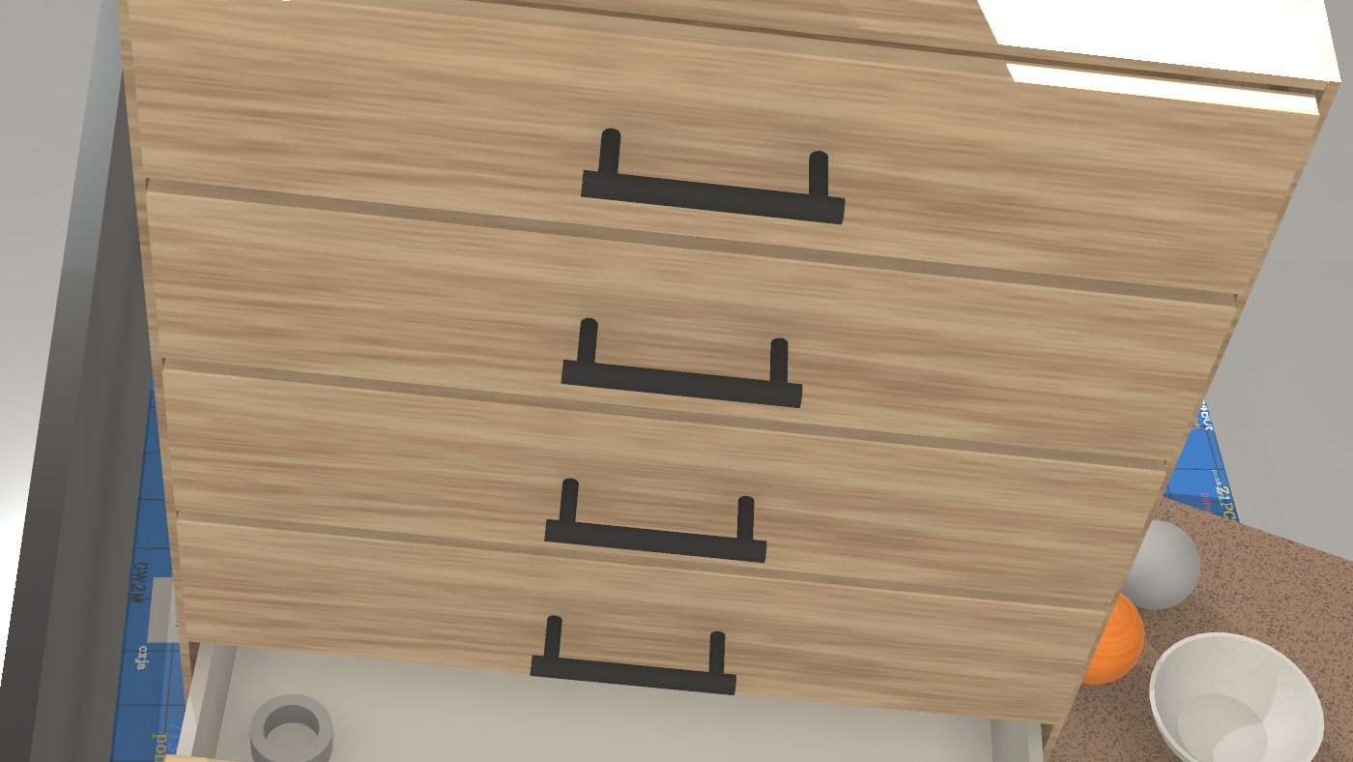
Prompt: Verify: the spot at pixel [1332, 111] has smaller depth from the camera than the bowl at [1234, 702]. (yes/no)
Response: no

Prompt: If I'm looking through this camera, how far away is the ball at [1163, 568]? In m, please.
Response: 1.44

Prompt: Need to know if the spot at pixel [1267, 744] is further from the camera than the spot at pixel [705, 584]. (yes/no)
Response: yes

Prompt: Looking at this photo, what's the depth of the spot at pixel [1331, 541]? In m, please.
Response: 2.39

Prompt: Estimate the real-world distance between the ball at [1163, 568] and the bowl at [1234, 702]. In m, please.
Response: 0.09

